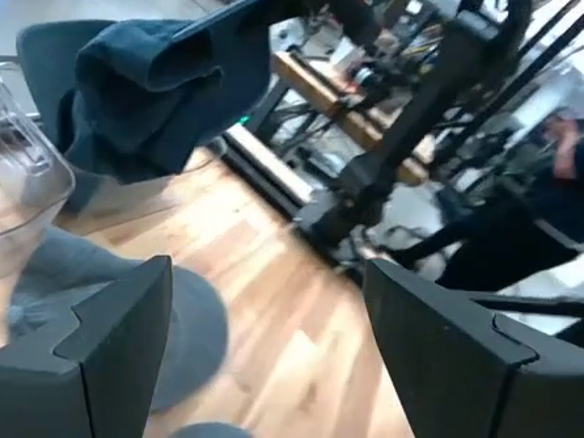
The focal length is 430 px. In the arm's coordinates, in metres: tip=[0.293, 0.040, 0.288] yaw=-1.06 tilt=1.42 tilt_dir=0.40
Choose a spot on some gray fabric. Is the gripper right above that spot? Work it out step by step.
Gray fabric: pixel (71, 268)
Where the gripper would land: below the picture
Offset right in the picture ~ -0.035 m
Offset up in the picture ~ 0.213 m
Picture right, in the arm's axes = (cos(yaw), sin(yaw)) = (cos(-1.06), sin(-1.06)) = (0.489, -0.872)
Picture up, in the arm's axes = (-sin(yaw), cos(yaw)) = (0.872, 0.489)
Move = offset right * picture right + offset up * picture up = -0.035 * (0.489, -0.872) + 0.213 * (0.872, 0.489) = (0.169, 0.135) m
Goal = tip + move = (0.293, 0.040) + (0.169, 0.135) = (0.462, 0.175) m
Length of the move = sqrt(0.169**2 + 0.135**2) = 0.216 m
Lined up (within 0.02 m)? 0.216 >= 0.02, so no
